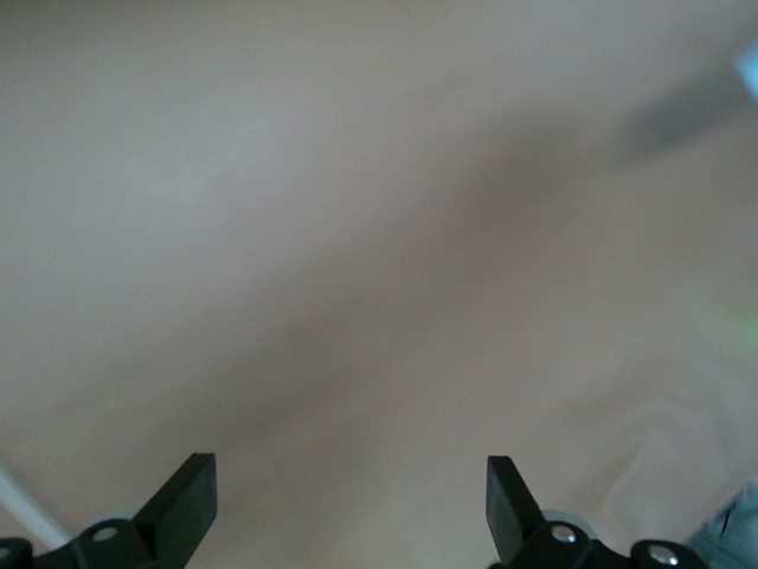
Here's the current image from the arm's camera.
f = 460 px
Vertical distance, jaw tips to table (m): 0.402
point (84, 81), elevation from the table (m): 0.000
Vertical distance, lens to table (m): 0.552
